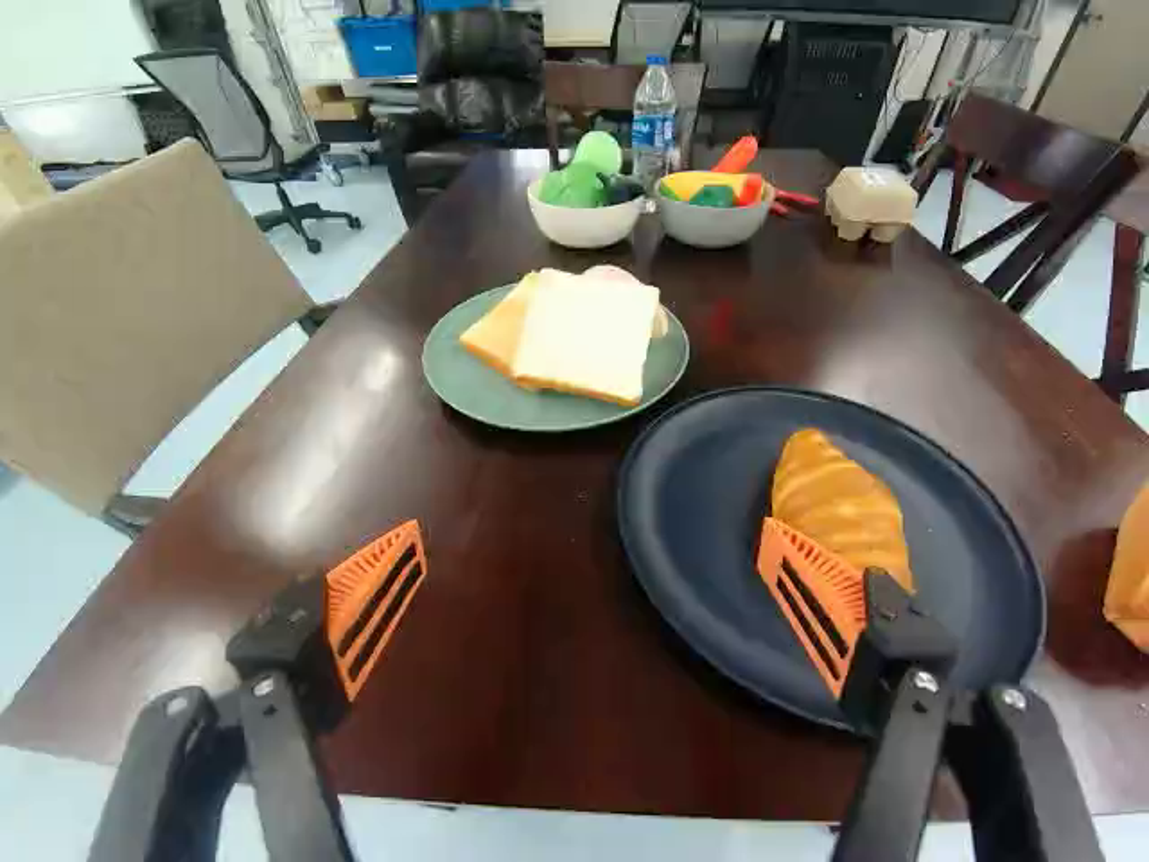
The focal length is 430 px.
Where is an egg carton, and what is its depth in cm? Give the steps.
Location: (871, 202)
Endpoints: (870, 166), (870, 237)
Size in the image = 237 − 166 = 71 px
Actual size ≈ 10.3 cm
Depth = focal length × actual size ÷ size in the image = 430 × 10.3 ÷ 71 = 62.4 cm
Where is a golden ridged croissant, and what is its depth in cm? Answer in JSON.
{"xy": [841, 509], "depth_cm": 24.6}
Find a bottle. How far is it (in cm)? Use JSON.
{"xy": [654, 117], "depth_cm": 61.6}
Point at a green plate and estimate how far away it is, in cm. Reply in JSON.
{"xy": [458, 387], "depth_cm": 38.9}
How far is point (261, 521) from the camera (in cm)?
29.7
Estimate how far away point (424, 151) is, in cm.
212.5
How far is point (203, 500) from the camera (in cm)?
31.0
